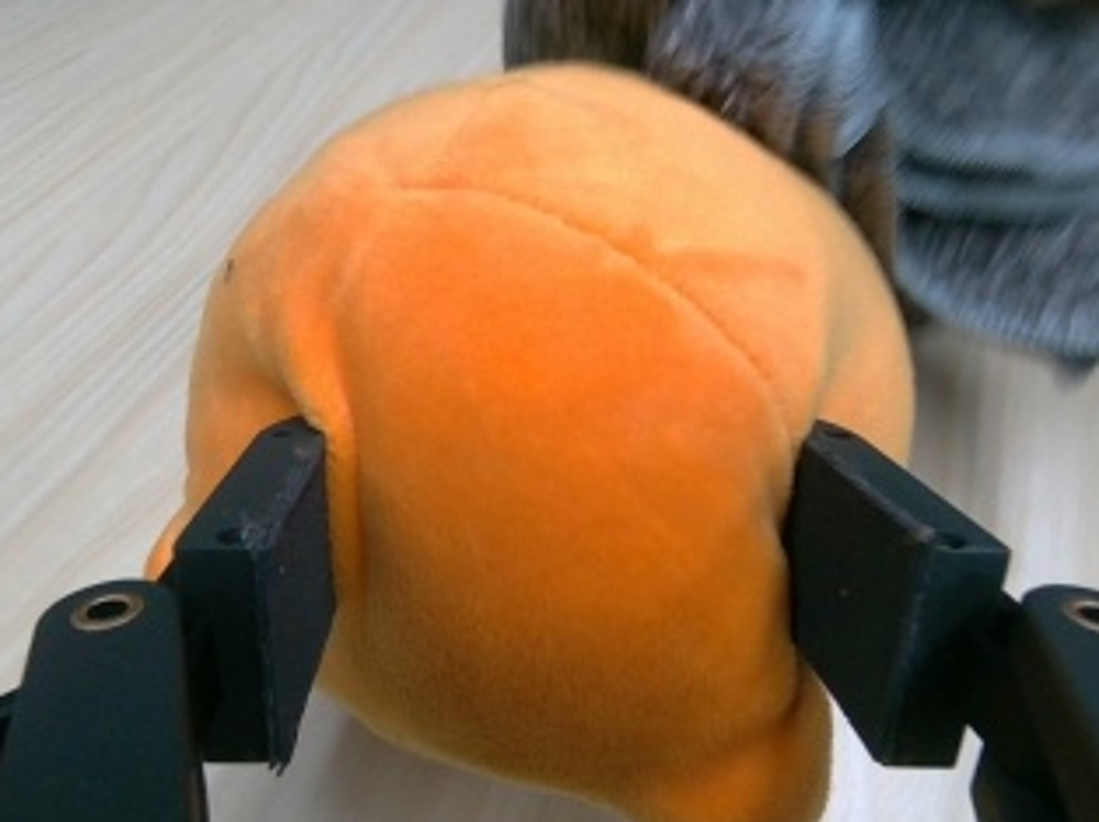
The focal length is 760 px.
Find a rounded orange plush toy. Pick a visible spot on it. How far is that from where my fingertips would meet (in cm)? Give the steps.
Where the fingertips would meet: pixel (547, 463), depth ≈ 11.4 cm
Rounded orange plush toy: pixel (547, 295), depth ≈ 8.2 cm
Forward = object depth − fingertip depth = 8.2 − 11.4 = -3.2 cm
Right of the fingertips ≈ -0.3 cm
Down from the fingertips ≈ -2.0 cm
Total distance = √(forward² + right² + down²) = √((-3.2)² + (-0.3)² + (-2.0)²) = 3.8 cm
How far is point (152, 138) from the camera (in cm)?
33.1
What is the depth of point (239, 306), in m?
0.095
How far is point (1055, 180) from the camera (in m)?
0.160
